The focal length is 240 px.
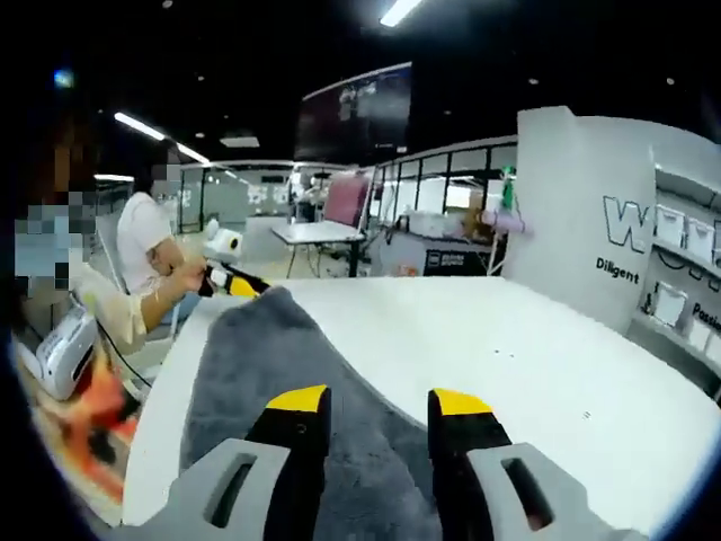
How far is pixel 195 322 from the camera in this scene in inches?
14.76

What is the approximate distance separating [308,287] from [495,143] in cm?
401.6

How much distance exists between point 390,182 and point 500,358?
21.164 ft

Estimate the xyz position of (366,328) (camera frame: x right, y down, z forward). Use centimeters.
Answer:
(-1.4, 9.2, 46.4)

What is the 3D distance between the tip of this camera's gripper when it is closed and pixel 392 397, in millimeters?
187

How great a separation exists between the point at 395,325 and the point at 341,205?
1.916 feet

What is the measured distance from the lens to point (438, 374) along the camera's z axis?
342 millimetres

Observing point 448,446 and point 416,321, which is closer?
point 448,446

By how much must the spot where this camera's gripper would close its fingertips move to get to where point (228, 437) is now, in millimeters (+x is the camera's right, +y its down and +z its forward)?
(-163, 106, 46)

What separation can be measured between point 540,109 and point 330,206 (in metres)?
2.822

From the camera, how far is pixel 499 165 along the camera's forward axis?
123.56 inches

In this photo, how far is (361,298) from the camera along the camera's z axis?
0.620m

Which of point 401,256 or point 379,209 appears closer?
point 401,256

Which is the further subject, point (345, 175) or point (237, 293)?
point (345, 175)

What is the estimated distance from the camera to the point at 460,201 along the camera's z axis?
4054mm

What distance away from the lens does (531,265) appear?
2271 millimetres

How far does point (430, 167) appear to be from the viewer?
184.71 inches

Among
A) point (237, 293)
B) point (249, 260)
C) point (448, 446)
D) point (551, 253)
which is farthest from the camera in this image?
point (249, 260)

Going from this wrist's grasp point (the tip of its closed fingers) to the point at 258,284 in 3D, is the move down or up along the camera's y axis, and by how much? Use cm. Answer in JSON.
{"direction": "up", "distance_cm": 5.0}

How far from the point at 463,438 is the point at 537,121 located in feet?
10.507

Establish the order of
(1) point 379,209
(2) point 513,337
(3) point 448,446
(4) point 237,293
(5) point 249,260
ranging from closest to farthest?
(3) point 448,446
(4) point 237,293
(2) point 513,337
(5) point 249,260
(1) point 379,209

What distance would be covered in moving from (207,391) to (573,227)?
9.383 ft

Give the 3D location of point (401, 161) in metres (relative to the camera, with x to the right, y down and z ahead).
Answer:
(0.718, -3.134, 5.648)

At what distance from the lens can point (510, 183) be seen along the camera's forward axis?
203.4 cm

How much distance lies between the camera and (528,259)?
7.501ft

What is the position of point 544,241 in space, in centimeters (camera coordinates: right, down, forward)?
(186.5, -44.0, 210.5)

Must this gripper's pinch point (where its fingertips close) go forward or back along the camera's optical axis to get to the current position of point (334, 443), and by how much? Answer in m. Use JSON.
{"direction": "forward", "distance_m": 0.069}
